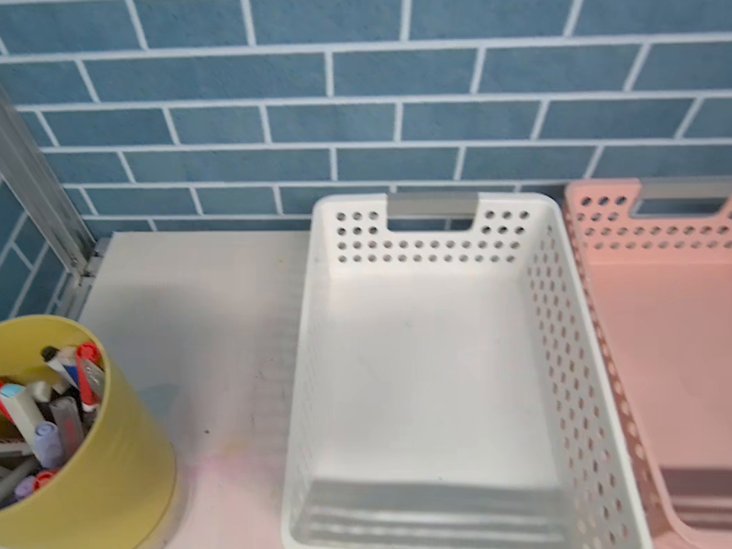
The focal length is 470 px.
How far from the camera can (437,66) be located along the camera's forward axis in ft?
1.43

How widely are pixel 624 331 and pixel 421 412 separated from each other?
203mm

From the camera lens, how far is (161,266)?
50.5cm

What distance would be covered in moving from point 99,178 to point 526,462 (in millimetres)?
500

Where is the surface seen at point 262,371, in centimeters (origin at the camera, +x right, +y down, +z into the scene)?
(-9.6, 8.5, 41.7)

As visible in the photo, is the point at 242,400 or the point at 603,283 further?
the point at 603,283

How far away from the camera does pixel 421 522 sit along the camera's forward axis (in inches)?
13.00

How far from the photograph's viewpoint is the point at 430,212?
0.44m

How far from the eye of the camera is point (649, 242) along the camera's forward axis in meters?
0.48

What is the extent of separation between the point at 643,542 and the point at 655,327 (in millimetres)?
238

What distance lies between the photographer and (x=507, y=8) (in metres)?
0.41

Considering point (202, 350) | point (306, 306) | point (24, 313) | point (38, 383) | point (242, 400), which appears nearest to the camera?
point (38, 383)

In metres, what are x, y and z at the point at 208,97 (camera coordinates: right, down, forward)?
(-0.147, -0.148, 0.452)

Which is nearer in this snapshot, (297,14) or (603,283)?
(297,14)

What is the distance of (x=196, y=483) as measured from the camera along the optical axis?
1.145 feet

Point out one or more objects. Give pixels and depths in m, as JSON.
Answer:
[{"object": "yellow cup", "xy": [81, 492], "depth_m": 0.217}]

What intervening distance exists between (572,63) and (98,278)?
49.2 centimetres

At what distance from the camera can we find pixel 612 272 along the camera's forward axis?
489 mm
